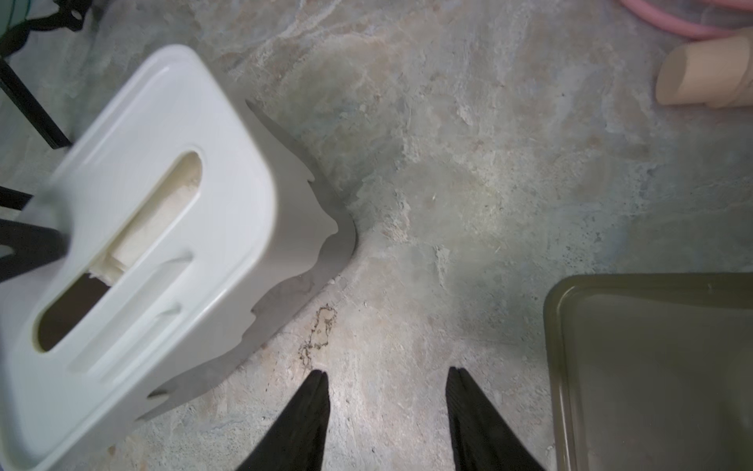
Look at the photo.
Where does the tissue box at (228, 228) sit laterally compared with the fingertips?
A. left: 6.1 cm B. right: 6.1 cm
A
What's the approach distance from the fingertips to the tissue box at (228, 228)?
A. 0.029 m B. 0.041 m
A
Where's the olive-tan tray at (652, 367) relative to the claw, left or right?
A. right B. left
A
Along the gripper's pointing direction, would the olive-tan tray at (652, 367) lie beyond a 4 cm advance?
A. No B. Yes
A
